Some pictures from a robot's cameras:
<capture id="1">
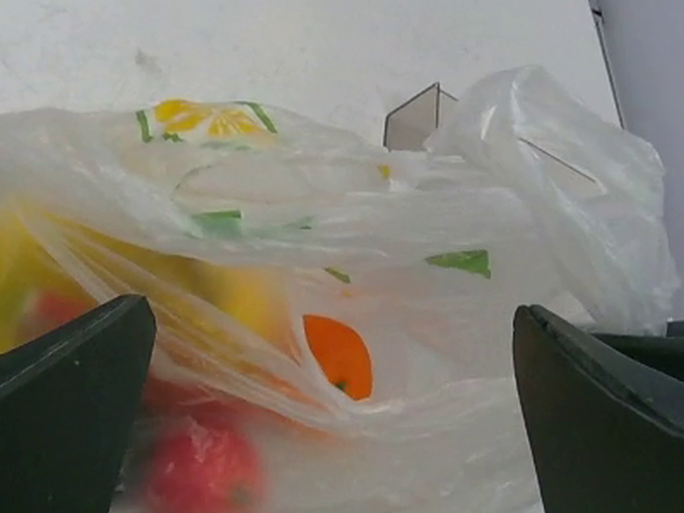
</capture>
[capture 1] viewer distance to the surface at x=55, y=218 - 27.4 cm
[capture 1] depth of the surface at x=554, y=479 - 11.9 cm
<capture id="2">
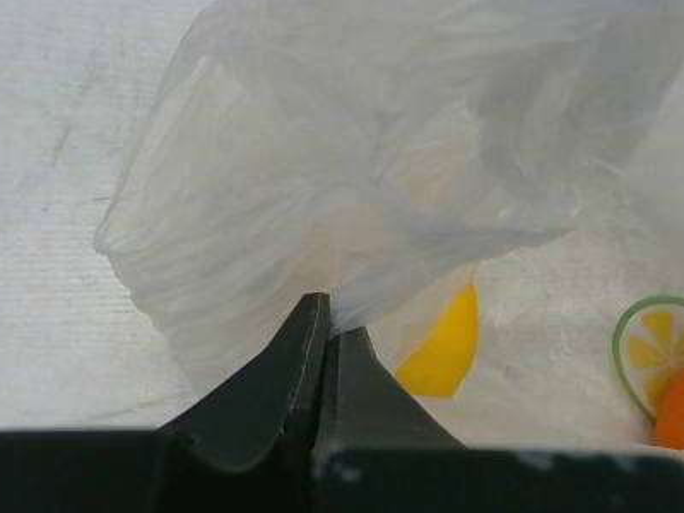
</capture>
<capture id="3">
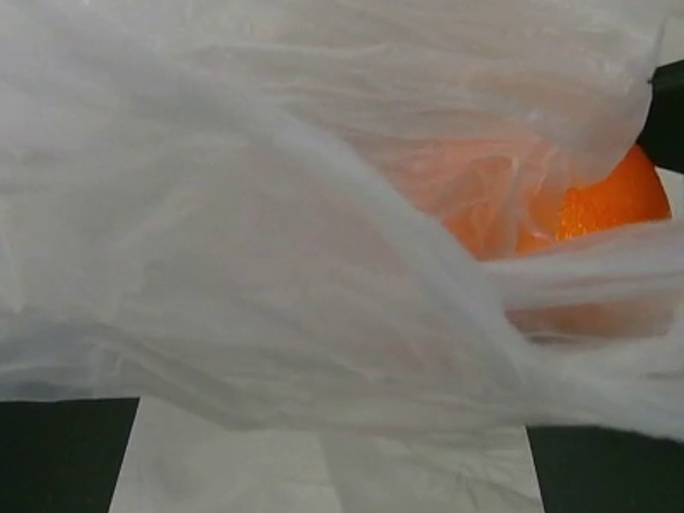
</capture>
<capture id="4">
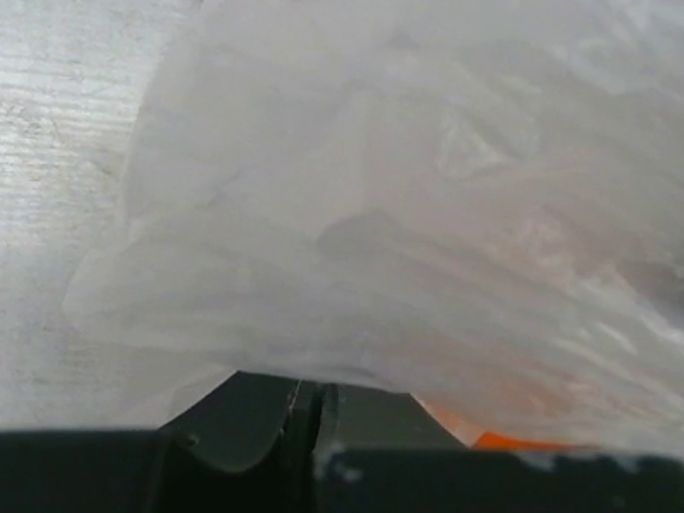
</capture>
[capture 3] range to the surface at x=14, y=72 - 18.1 cm
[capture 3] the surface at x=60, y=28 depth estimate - 18.1 cm
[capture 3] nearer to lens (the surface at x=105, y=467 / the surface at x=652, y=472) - the surface at x=652, y=472
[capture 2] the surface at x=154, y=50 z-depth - 30.0 cm
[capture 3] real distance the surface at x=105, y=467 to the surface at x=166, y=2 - 13.5 cm
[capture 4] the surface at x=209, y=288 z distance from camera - 21.1 cm
